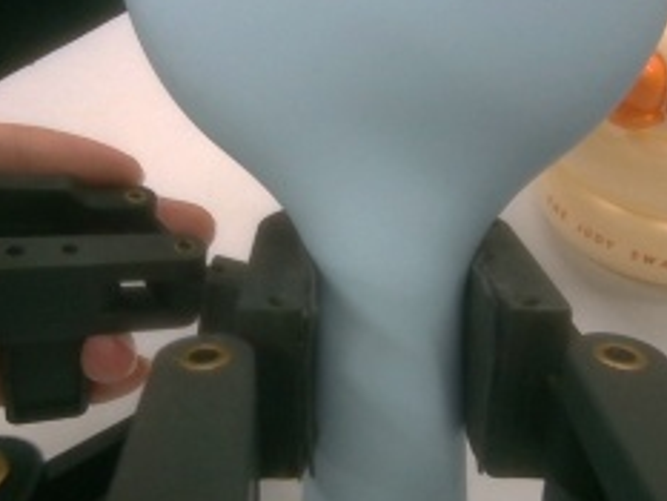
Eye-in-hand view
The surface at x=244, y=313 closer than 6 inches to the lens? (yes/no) yes
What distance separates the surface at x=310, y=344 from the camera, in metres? roughly 0.080 metres
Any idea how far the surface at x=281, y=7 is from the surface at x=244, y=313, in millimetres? roughly 37 millimetres
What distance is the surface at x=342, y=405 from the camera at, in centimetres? roughly 8.8 centimetres
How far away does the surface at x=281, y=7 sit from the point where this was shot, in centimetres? roughly 7.3 centimetres
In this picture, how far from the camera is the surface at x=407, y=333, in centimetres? roughly 8.6 centimetres
